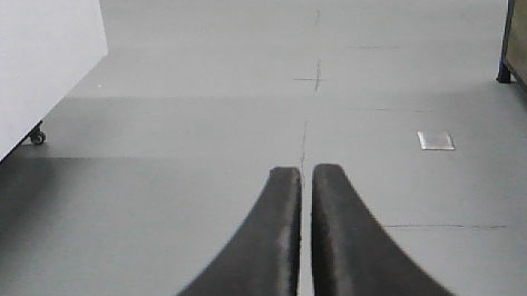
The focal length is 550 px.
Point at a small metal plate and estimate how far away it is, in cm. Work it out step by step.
Location: (430, 139)
Opposite edges: (419, 140), (451, 140)
Size in pixels = 451 − 419 = 32 px
Actual size ≈ 11.3 cm
Depth = focal length × actual size ÷ size in pixels = 550 × 11.3 ÷ 32 = 194.2 cm
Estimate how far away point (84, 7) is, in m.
1.757
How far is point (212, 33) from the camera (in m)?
3.098
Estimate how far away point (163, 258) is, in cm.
145.6
